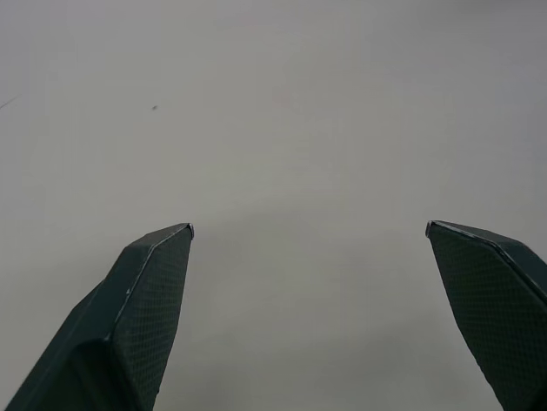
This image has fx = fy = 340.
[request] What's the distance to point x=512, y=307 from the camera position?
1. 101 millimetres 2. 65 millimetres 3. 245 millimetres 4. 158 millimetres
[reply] 2. 65 millimetres
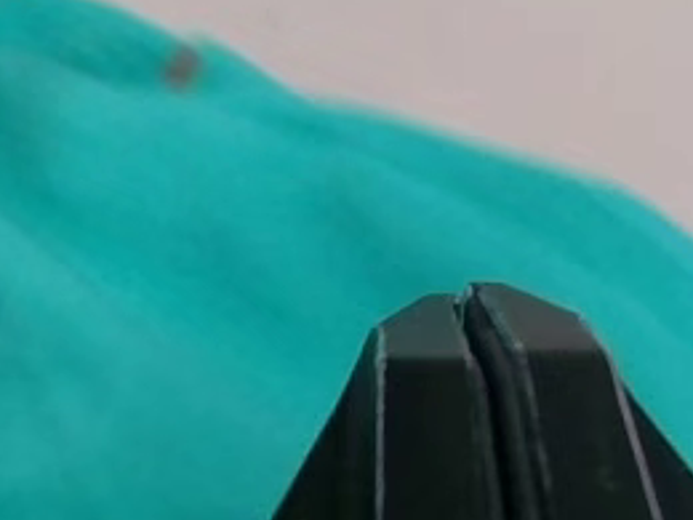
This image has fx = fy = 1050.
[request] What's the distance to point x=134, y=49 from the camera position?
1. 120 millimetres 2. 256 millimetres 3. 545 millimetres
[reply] 2. 256 millimetres
